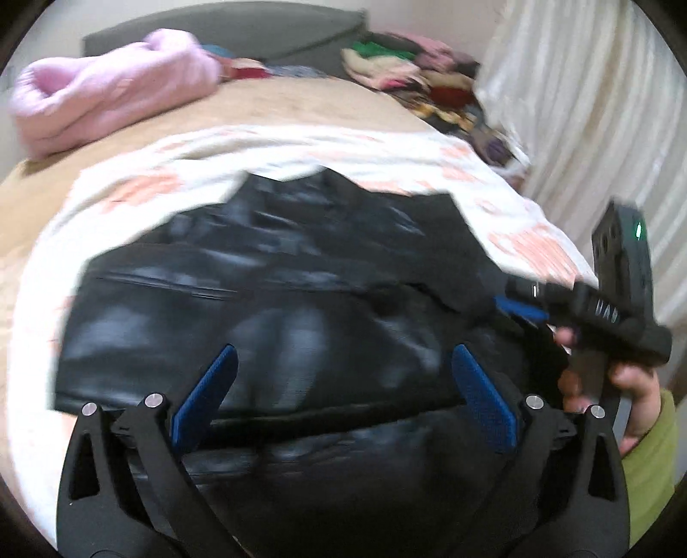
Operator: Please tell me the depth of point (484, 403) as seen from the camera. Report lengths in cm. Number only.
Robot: 7.3
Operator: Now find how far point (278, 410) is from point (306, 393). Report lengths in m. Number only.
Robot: 0.021
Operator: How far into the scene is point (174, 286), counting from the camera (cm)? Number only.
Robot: 16.9
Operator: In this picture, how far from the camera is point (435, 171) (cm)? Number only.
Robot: 49.2
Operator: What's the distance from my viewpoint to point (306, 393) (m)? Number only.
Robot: 0.149
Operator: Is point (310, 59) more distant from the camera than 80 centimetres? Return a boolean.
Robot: True
